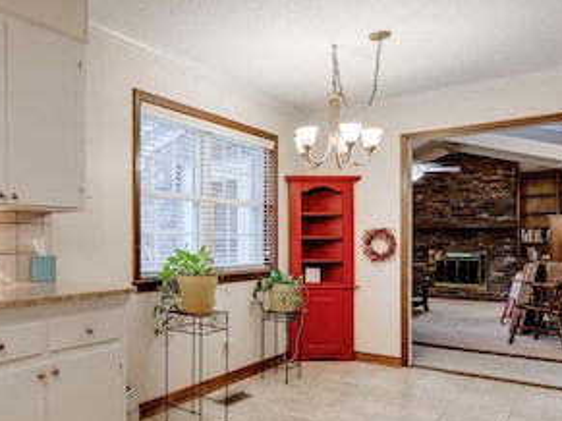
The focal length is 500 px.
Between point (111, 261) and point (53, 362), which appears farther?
point (111, 261)

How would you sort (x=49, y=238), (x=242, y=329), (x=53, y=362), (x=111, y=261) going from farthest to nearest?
1. (x=242, y=329)
2. (x=111, y=261)
3. (x=49, y=238)
4. (x=53, y=362)

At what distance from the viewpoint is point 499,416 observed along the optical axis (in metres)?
3.87

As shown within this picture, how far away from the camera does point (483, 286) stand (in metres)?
11.2

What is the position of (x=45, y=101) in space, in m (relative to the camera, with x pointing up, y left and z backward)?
(0.53, 1.12, -2.22)

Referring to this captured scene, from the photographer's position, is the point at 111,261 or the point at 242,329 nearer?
the point at 111,261

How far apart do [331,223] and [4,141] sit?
12.6 feet

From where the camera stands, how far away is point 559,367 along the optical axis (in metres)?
5.48

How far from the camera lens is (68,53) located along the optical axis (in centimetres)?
237

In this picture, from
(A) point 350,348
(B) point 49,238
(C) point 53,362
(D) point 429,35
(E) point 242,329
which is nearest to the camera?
(C) point 53,362

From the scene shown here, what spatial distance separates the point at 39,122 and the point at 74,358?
1107mm

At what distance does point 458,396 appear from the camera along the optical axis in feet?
14.0

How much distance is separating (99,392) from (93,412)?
0.09 m

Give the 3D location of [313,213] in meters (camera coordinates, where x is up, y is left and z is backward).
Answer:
(-0.04, -0.26, -5.26)

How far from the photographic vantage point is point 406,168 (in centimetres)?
521

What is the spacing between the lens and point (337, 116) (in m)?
3.49

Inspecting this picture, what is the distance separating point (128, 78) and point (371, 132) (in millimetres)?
1632

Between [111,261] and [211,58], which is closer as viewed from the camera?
[111,261]

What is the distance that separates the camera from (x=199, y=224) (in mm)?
4041

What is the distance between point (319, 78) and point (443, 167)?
6841 millimetres

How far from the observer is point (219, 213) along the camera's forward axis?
4.32 m

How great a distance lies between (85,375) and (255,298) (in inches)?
105

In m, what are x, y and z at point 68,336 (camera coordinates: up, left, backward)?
(-0.54, 0.90, -1.94)
